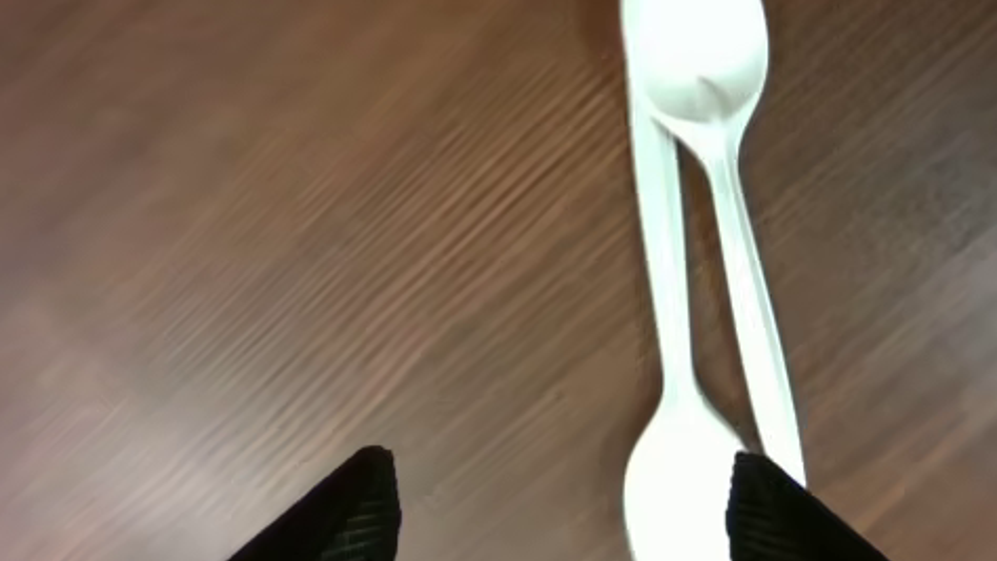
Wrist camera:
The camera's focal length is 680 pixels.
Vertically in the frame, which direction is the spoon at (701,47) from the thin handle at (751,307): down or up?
up
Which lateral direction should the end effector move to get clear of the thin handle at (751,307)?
left
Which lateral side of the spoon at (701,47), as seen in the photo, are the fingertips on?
left
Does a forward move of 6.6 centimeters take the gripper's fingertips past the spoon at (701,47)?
no
